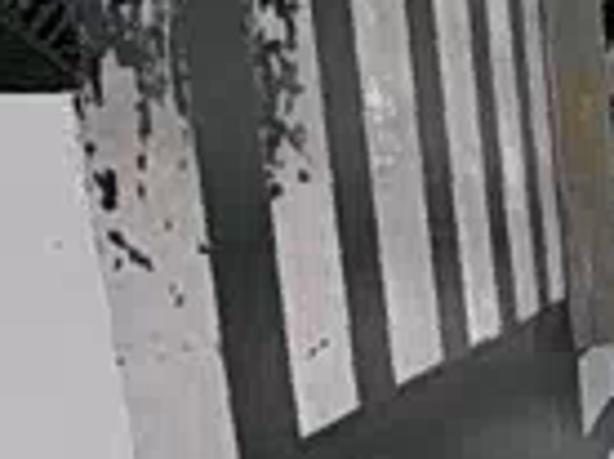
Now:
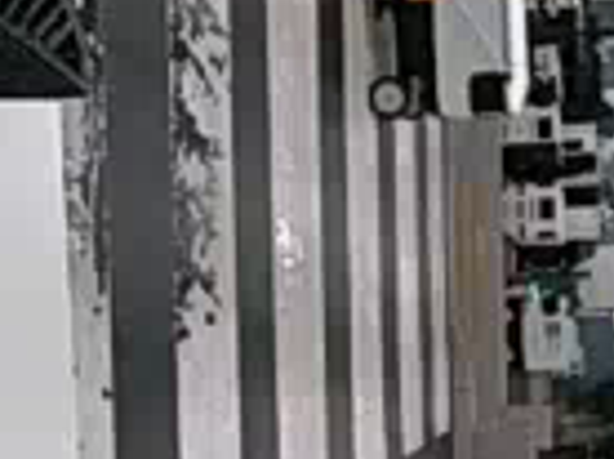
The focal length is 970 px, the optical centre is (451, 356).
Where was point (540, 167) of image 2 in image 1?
out of view
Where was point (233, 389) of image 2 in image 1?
[334, 250]
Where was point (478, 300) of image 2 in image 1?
[587, 166]
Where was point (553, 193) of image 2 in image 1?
out of view
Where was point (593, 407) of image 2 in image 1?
out of view
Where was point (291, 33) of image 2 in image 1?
out of view
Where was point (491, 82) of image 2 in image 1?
out of view
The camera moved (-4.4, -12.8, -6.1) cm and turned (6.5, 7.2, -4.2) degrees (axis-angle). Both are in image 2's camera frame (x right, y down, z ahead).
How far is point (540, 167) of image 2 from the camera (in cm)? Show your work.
In image 1: out of view, so can't triangulate
Depth by eye: about 920.3 cm
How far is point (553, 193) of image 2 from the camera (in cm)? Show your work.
In image 1: out of view, so can't triangulate
Depth by eye: about 924.0 cm
